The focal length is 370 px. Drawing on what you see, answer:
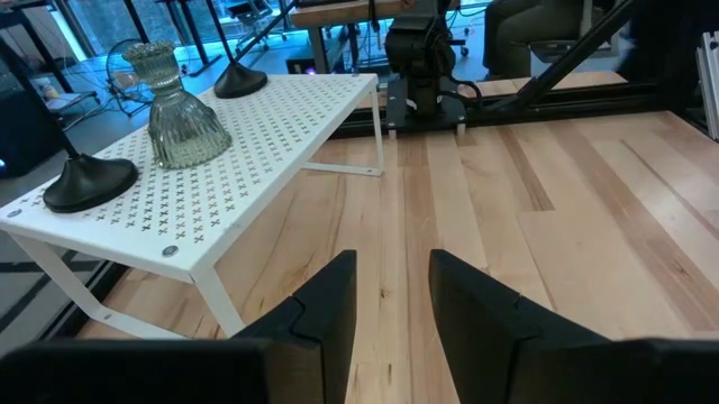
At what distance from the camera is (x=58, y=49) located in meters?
3.588

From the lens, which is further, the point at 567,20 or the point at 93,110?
the point at 93,110

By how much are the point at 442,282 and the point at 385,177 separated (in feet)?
1.347

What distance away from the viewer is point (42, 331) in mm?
339

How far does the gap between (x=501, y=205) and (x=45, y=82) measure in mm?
4531

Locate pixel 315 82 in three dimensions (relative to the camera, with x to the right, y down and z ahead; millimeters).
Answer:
(-57, -148, 437)

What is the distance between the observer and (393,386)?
0.275 meters

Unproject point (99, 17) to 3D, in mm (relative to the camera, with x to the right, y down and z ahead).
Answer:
(-2678, -1921, 3665)

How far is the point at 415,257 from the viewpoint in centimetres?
37.6

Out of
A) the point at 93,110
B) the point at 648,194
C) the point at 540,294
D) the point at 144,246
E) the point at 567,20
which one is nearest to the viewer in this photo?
the point at 144,246

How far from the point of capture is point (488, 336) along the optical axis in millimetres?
68

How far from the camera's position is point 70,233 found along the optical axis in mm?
253

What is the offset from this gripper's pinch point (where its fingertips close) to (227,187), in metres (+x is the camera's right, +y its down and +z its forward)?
(-0.111, -0.032, 0.163)

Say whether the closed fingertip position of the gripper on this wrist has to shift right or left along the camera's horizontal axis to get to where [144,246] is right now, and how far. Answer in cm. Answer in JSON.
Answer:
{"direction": "left", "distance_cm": 14.9}

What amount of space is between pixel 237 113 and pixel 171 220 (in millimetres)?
181

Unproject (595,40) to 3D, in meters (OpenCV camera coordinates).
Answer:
(0.309, -0.218, 0.476)

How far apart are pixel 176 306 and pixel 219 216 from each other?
18.0 cm

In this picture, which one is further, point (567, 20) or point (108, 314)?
point (567, 20)

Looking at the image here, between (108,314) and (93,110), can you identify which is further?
(93,110)

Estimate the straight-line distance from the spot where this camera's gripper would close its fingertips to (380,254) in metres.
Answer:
0.278

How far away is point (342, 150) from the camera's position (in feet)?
1.884

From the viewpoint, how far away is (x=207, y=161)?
12.35 inches

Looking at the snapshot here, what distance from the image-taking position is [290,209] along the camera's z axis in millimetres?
473

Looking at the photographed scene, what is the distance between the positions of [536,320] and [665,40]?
64.3 centimetres

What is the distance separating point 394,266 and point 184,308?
0.216 meters

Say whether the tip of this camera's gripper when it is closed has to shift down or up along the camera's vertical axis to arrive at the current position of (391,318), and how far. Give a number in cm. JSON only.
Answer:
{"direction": "down", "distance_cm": 8.1}

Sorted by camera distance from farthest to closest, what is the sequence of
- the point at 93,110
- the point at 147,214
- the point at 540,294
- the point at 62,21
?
the point at 62,21 > the point at 93,110 > the point at 540,294 > the point at 147,214
